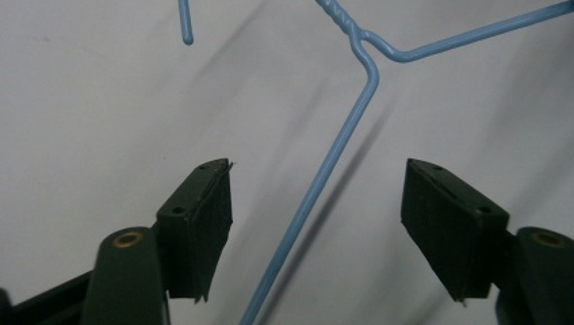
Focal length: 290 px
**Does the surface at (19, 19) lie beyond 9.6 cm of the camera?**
Yes

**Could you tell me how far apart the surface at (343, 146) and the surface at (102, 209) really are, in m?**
Around 0.123 m, point to point.

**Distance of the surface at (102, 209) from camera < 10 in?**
Yes

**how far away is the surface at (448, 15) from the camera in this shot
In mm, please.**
It's about 163 mm away.

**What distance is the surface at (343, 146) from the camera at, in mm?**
Approximately 145 mm.

